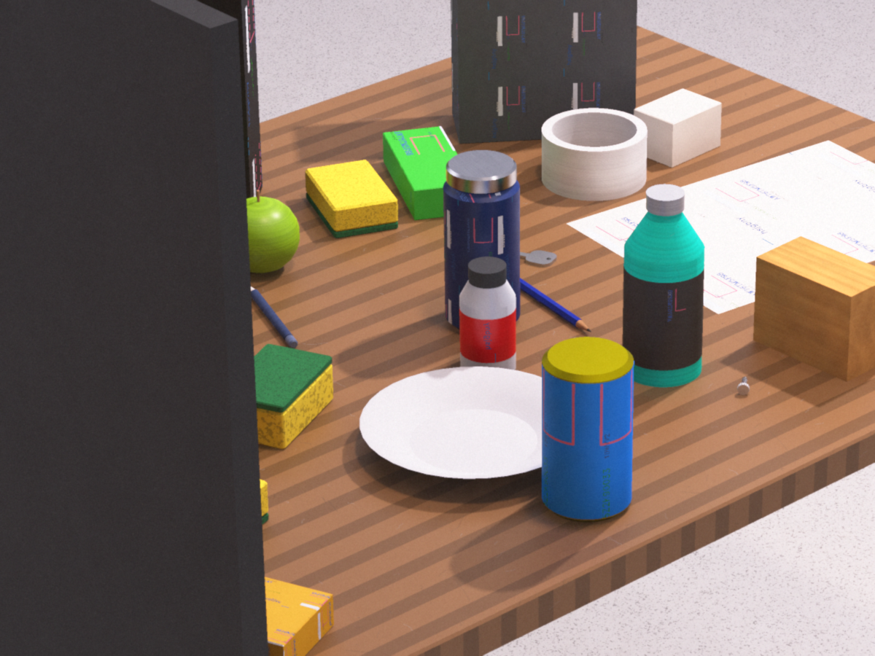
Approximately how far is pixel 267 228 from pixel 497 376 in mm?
280

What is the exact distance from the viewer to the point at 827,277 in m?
2.449

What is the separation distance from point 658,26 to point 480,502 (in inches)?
107.33

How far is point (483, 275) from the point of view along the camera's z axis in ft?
7.976

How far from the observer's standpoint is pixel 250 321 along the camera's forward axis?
6.234 feet

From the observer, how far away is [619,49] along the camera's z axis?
283.6 cm

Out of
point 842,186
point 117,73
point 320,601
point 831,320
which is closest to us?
point 117,73

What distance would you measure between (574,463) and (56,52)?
0.527 meters

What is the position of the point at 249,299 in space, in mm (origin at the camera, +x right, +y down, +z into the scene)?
(-114, -17, 1893)

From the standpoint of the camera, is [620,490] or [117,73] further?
[620,490]

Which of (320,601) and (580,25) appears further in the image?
(580,25)

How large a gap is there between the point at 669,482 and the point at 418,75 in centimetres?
79.9

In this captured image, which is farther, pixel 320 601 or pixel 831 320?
pixel 831 320

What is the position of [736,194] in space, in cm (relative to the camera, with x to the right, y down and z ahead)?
(26.4, -11.8, 276.1)

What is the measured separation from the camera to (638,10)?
16.403 ft

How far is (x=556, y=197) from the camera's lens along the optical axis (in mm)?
2762

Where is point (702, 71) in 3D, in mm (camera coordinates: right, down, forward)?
(255, -246, 3006)

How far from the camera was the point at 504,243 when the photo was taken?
2.495 m

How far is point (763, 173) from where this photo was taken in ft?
9.179

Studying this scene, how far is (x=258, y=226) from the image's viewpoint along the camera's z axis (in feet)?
8.532

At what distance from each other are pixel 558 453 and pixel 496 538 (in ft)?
0.250

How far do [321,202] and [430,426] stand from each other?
38.5 centimetres

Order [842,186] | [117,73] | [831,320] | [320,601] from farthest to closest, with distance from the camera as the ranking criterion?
[842,186] → [831,320] → [320,601] → [117,73]
